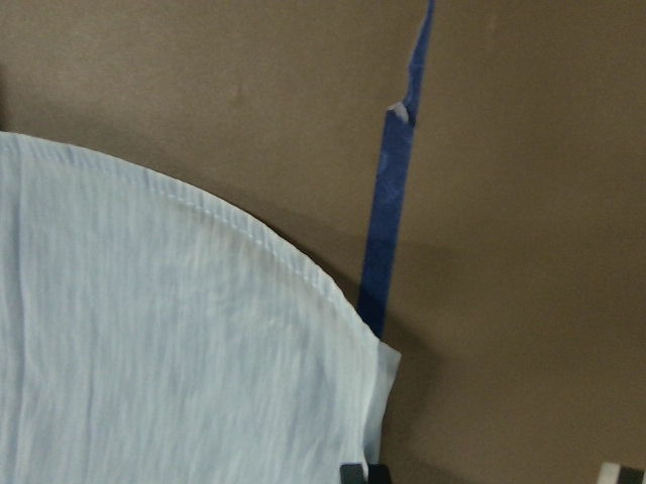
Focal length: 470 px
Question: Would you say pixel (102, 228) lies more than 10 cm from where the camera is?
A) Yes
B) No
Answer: A) Yes

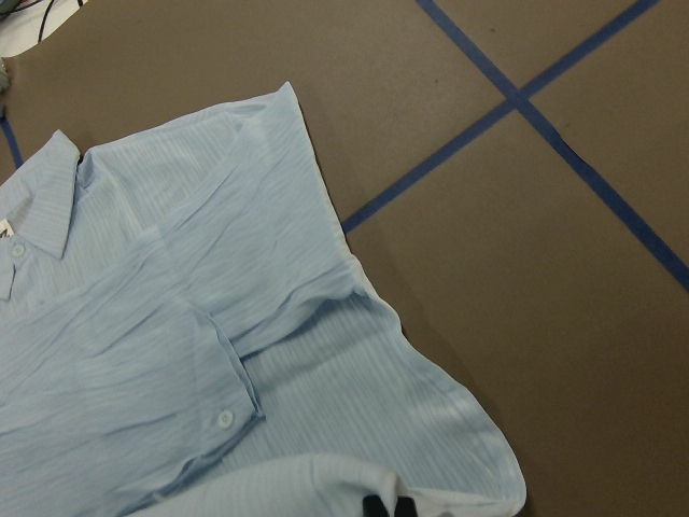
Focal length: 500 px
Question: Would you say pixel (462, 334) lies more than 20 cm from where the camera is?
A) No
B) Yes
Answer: B) Yes

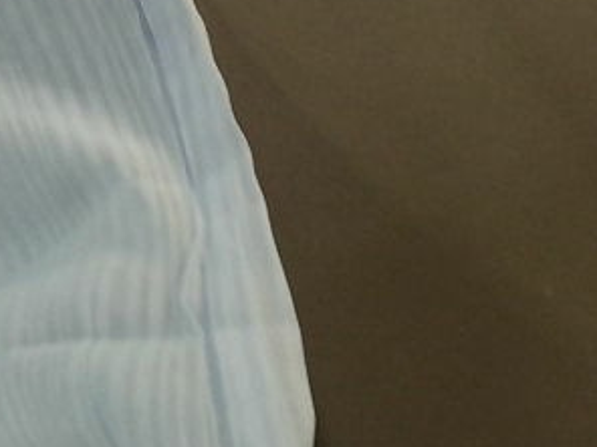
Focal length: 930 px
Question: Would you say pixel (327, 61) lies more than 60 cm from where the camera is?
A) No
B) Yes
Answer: A) No

